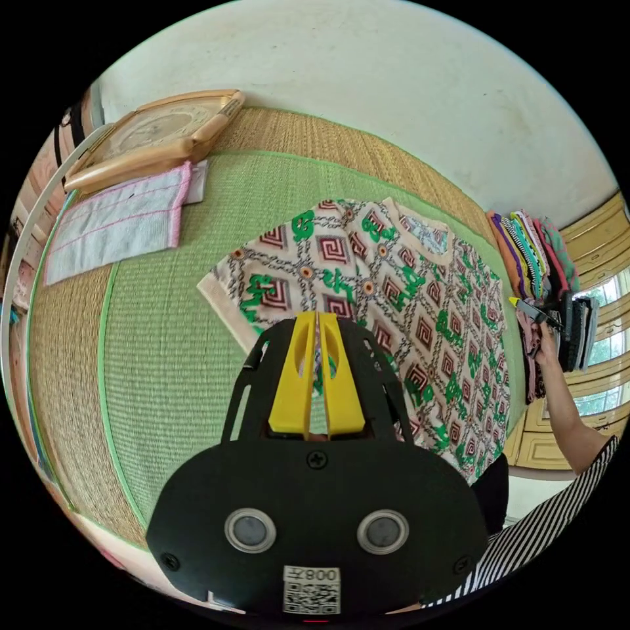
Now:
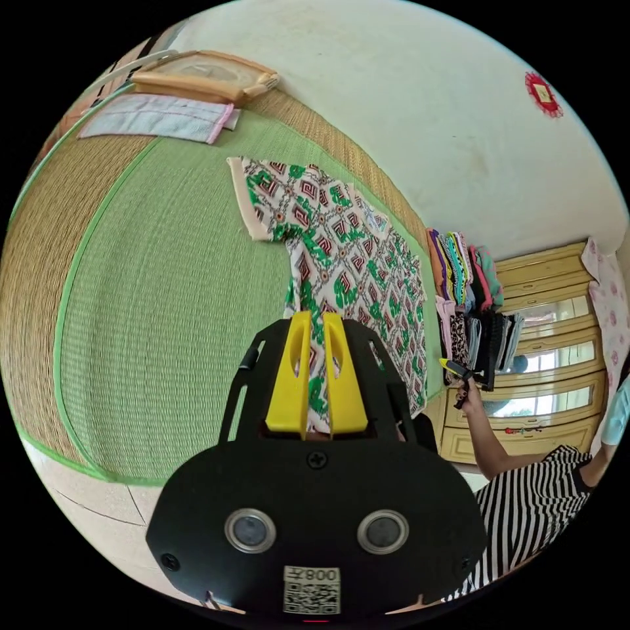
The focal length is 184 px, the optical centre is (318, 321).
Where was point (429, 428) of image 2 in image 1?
[504, 469]
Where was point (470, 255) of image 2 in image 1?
[539, 236]
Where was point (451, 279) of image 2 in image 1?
[528, 276]
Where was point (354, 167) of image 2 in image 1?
[389, 172]
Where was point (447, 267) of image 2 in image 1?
[521, 261]
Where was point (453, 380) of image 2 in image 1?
[535, 400]
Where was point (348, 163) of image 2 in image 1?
[379, 170]
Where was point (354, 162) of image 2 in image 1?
[386, 165]
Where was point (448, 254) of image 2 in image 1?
[519, 243]
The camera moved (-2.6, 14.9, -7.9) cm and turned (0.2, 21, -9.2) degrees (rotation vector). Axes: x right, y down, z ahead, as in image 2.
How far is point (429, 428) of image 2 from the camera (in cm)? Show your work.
Match in image 1: (504, 469)
Lens distortion: too large to triangulate
Depth ≈ 48.2 cm
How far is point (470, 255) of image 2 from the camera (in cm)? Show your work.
Match in image 1: (539, 236)
Lens distortion: too large to triangulate
Depth ≈ 91.7 cm
